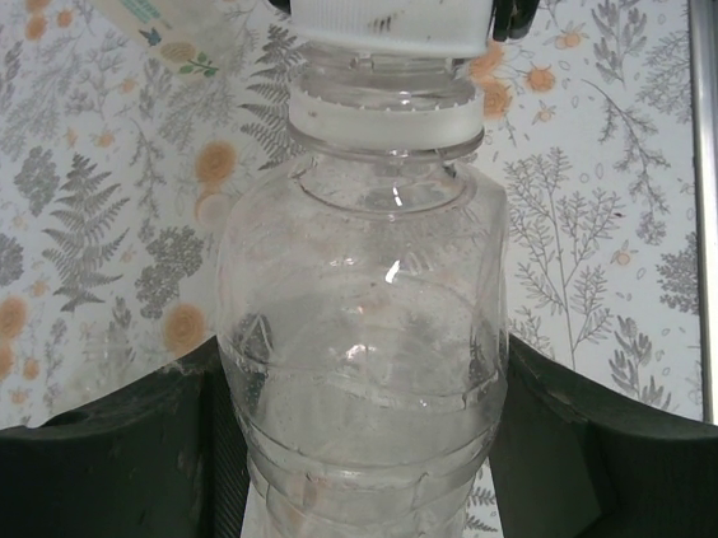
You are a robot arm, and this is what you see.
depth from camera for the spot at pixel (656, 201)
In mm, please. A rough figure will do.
Somewhere near 332 millimeters.
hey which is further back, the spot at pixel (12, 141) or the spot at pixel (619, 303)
That's the spot at pixel (12, 141).
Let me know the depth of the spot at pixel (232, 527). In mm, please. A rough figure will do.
The spot at pixel (232, 527) sits about 108 millimeters away.
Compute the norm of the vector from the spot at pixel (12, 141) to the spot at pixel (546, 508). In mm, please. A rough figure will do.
About 613 millimeters, straight-line.
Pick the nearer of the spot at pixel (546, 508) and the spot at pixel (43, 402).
Pretty sure it's the spot at pixel (546, 508).
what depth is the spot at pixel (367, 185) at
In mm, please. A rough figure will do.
Roughly 88 millimeters.
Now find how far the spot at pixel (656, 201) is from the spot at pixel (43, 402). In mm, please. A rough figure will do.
Best guess: 522 millimeters.
